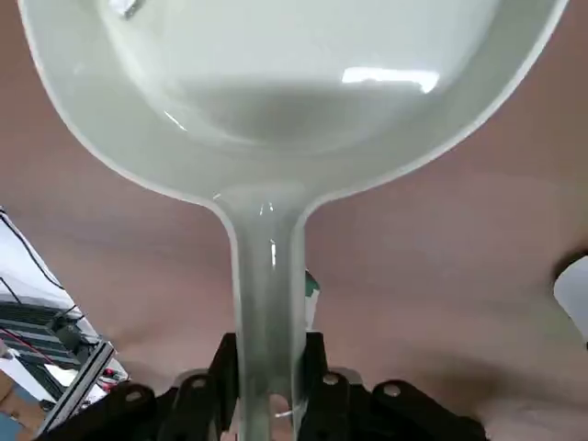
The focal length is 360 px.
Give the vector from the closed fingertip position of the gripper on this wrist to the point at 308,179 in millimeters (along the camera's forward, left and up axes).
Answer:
(1, -14, 73)

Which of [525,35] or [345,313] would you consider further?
[345,313]

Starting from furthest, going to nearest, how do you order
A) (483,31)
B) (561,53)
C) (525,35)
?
(561,53) → (483,31) → (525,35)

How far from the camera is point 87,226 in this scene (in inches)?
25.39

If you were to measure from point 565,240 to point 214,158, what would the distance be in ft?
1.49

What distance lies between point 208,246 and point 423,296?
1.175 feet

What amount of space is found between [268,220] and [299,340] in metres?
0.05

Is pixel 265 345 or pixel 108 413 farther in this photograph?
pixel 265 345

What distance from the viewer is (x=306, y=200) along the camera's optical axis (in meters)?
0.14

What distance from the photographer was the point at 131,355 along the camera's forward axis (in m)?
0.99

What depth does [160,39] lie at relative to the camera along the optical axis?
180mm

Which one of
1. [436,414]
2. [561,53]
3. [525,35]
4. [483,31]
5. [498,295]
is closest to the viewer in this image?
[436,414]

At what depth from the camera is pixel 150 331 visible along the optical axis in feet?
2.84

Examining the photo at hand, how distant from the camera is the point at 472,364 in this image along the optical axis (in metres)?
0.64

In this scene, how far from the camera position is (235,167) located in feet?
0.56

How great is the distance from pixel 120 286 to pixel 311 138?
0.71 m

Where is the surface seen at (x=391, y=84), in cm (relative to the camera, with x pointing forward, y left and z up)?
(17.4, -4.8, 6.8)

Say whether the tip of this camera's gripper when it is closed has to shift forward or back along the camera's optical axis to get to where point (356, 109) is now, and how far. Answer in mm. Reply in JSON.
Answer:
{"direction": "forward", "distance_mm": 24}

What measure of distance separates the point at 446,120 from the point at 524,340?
0.57m

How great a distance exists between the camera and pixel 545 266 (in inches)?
18.26

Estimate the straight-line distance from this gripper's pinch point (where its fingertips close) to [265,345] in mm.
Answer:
21

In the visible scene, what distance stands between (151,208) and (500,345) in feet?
2.03

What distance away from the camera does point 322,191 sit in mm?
143

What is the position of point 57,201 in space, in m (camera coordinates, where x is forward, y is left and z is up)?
(0.618, 0.416, 0.036)

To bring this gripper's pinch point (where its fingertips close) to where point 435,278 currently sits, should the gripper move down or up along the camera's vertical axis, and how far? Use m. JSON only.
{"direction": "down", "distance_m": 0.029}

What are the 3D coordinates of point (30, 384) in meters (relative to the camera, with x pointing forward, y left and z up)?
(1.313, 0.982, -0.604)
